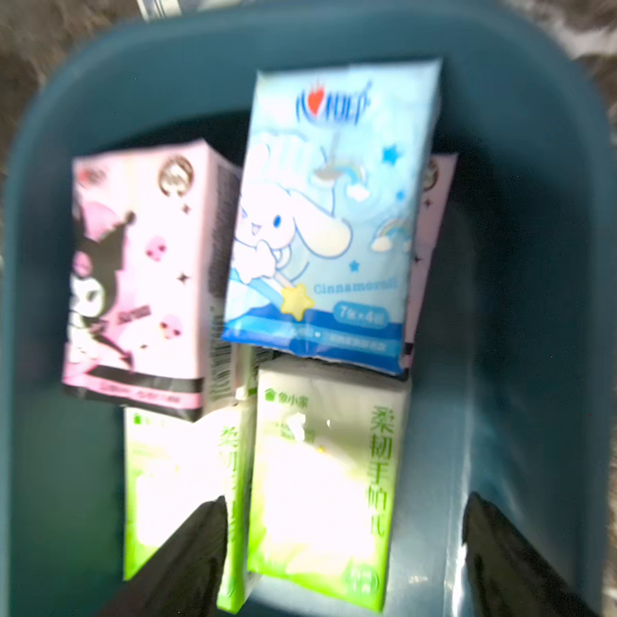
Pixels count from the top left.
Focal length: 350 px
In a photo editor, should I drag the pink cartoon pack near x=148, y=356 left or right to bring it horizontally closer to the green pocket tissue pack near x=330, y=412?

right

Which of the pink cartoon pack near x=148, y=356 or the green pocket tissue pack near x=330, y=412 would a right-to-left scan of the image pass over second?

the pink cartoon pack

